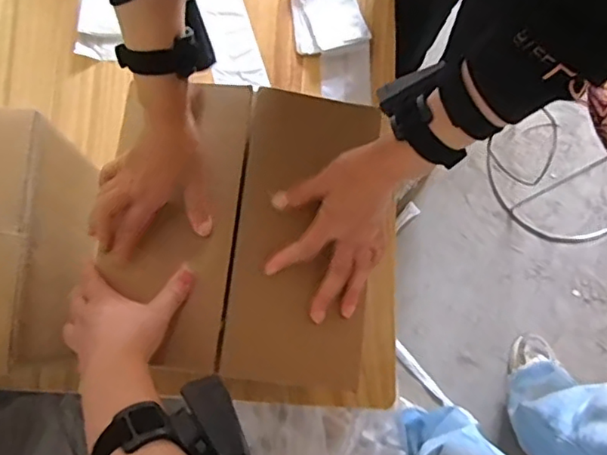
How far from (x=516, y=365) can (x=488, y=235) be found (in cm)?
28.4

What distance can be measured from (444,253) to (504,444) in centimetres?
41.7

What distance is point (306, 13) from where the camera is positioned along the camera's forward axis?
883mm

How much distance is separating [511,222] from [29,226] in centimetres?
108.8

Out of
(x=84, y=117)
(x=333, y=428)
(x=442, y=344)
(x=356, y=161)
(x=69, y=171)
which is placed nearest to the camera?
(x=356, y=161)

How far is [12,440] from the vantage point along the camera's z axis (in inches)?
37.44

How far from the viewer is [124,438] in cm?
37.2

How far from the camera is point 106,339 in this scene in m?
0.47

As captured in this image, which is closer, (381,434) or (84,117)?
(84,117)

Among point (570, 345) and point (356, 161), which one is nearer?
point (356, 161)

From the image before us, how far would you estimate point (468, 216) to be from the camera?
1.35 meters

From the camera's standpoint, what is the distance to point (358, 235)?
0.54 m

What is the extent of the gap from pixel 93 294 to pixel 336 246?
22.7cm

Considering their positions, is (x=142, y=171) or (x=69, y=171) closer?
(x=142, y=171)

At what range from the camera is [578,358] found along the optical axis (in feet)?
4.31

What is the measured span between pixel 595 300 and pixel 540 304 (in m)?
0.12

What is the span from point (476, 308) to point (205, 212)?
3.036ft

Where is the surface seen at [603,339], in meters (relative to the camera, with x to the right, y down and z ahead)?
(0.646, 0.240, 1.325)

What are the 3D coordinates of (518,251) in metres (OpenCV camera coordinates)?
(0.480, 0.051, 1.351)

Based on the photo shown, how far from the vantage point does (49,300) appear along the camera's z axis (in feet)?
1.93

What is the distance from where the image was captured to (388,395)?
81.6cm

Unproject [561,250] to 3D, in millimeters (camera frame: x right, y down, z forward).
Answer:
(576, 49, 1355)

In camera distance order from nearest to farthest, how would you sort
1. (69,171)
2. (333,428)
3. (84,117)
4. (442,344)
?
1. (69,171)
2. (84,117)
3. (333,428)
4. (442,344)
